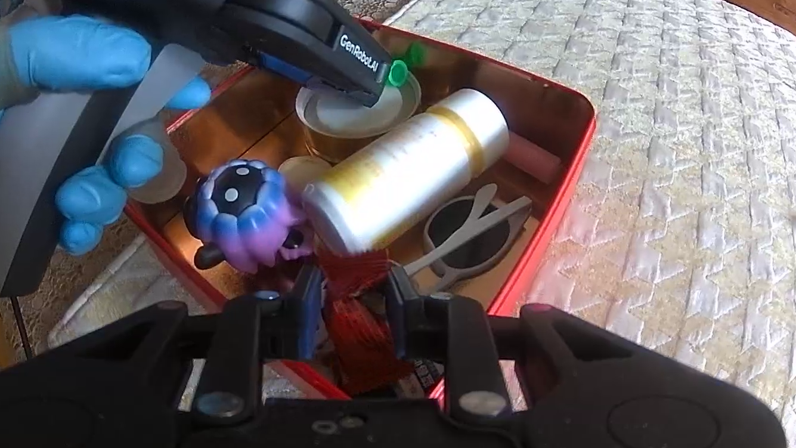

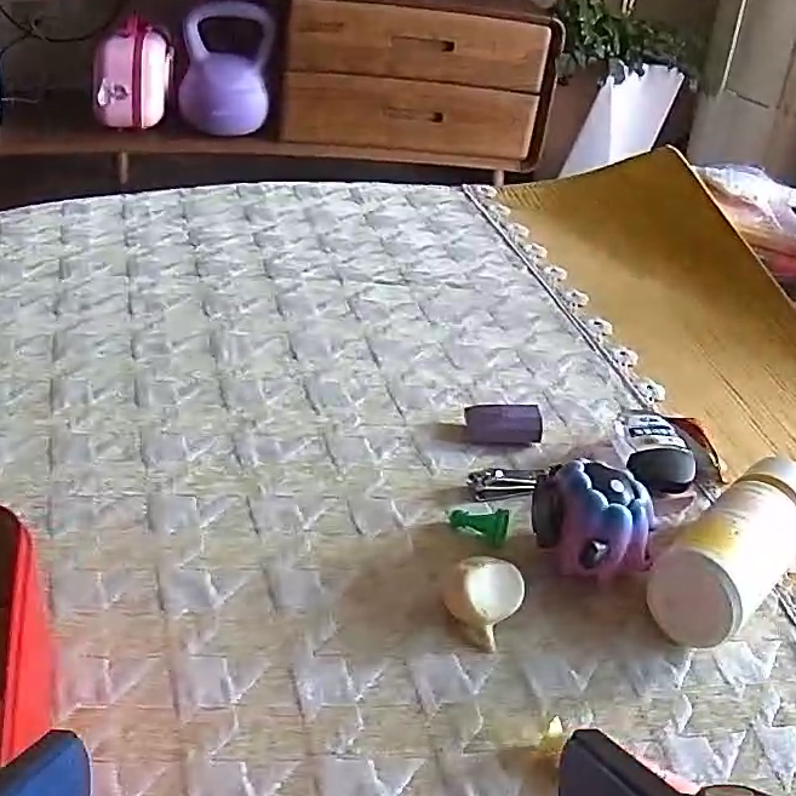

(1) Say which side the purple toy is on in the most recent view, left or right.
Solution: right
